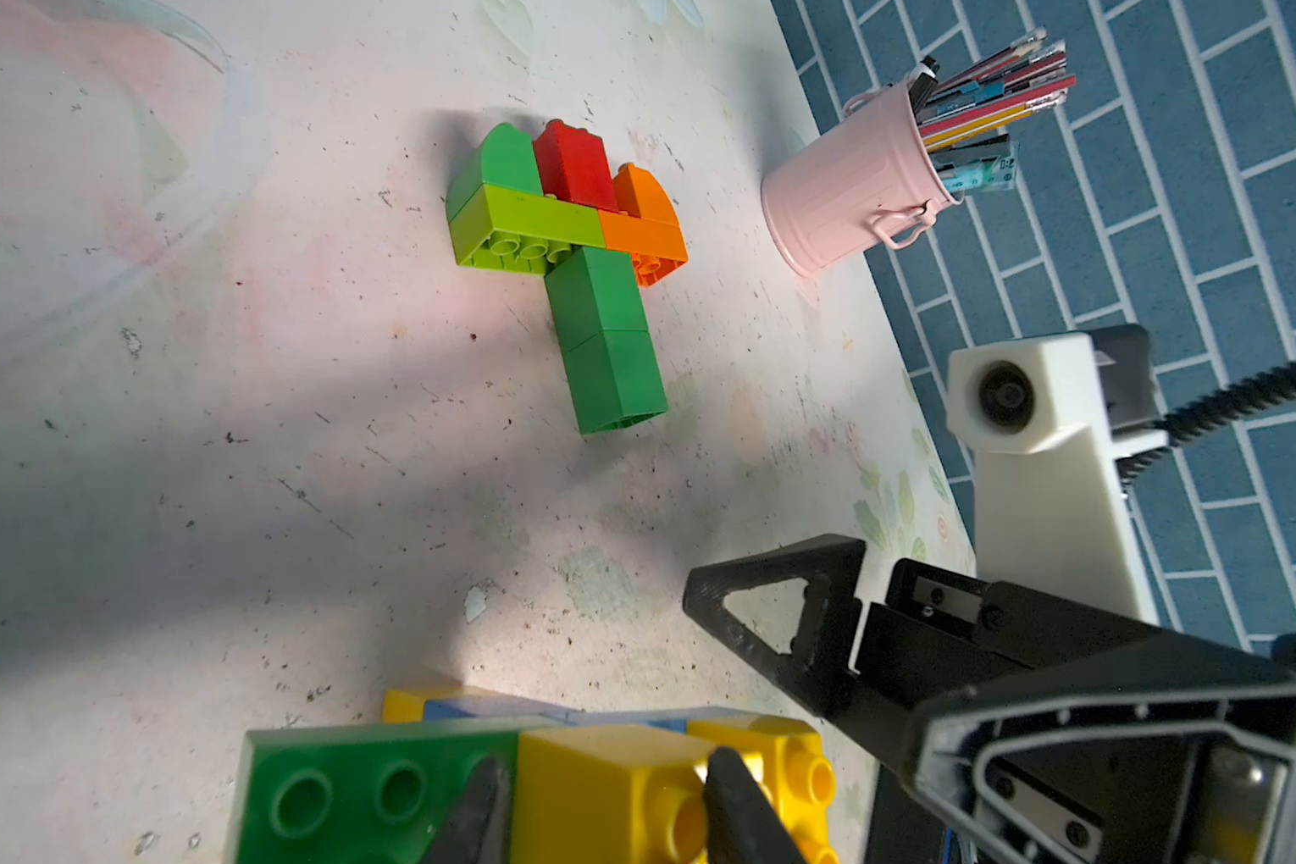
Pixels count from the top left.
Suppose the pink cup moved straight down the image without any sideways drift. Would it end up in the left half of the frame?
no

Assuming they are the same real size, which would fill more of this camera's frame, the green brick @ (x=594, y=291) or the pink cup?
the green brick

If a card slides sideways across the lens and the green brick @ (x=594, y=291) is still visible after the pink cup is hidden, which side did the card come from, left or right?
right

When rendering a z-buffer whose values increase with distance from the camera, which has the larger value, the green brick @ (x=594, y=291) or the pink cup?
the pink cup

